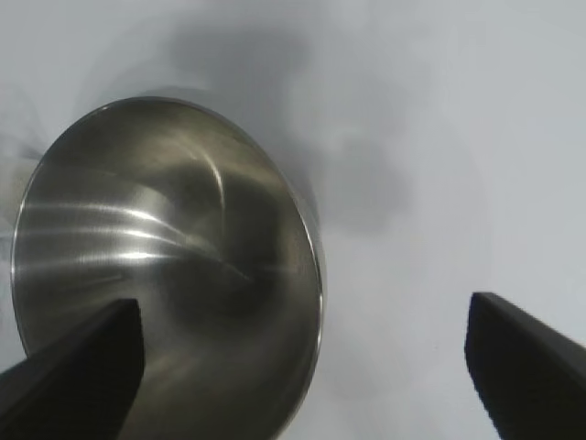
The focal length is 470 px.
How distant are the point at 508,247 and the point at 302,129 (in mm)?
143

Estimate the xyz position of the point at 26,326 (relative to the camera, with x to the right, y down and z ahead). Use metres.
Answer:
(-0.157, 0.068, 0.276)

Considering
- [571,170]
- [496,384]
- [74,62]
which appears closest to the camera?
[496,384]

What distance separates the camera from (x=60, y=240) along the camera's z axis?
291mm

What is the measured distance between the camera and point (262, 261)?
0.302 m

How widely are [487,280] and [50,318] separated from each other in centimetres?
25.7

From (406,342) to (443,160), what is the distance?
0.111 meters

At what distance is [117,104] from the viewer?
0.247 meters

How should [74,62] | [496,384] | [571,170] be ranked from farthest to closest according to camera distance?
1. [74,62]
2. [571,170]
3. [496,384]

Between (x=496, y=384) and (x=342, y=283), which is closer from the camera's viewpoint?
(x=496, y=384)

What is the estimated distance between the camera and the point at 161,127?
27.0cm

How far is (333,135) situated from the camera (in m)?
0.301

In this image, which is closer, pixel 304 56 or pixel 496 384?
pixel 496 384

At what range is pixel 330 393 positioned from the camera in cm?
29.6

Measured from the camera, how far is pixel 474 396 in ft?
0.888

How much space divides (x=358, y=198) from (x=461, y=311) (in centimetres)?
9.0

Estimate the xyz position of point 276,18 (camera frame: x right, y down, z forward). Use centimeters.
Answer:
(-1.3, -12.8, 31.6)

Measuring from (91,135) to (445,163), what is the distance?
0.669ft

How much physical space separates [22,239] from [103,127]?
0.278 feet

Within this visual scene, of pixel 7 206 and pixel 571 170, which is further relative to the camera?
pixel 7 206

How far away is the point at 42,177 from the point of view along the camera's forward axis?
0.889ft

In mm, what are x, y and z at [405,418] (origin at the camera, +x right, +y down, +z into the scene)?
(65, 124, 282)

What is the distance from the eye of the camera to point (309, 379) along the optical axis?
0.205m
